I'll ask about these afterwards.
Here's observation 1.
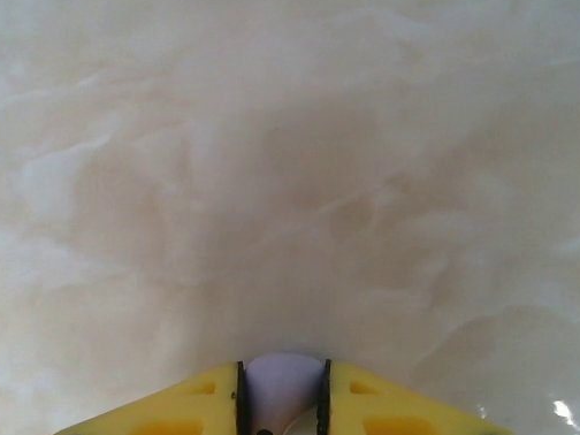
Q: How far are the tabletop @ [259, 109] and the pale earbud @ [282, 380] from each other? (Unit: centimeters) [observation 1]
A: Approx. 5.3 cm.
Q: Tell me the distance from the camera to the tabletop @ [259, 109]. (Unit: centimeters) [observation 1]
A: Approx. 9.0 cm.
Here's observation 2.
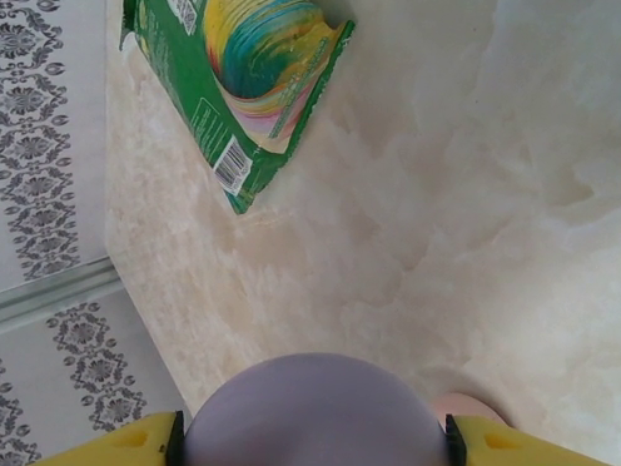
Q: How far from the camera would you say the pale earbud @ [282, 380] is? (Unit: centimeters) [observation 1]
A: Approx. 8.8 cm.
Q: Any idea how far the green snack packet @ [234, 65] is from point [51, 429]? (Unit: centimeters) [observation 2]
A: Approx. 57.4 cm.
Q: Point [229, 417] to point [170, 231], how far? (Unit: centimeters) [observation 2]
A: Approx. 38.3 cm.
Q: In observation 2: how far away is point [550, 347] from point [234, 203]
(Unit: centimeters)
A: Approx. 18.0 cm.
